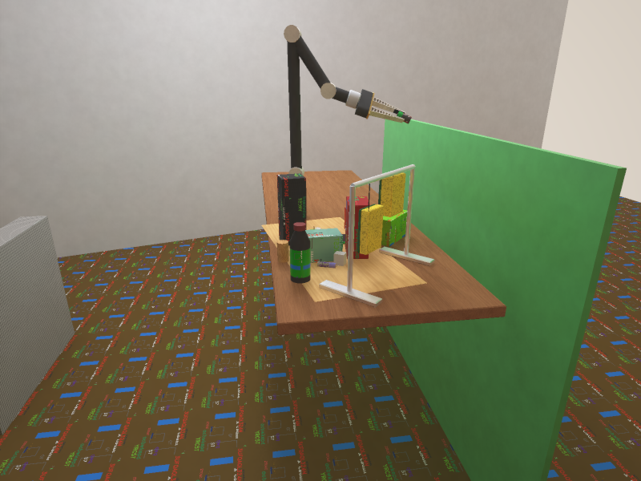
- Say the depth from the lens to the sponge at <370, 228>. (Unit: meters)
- Roughly 1.00 metres.
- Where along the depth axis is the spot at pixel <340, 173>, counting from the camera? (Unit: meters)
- Roughly 2.34 metres.
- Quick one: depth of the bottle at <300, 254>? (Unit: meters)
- Roughly 1.03 metres.
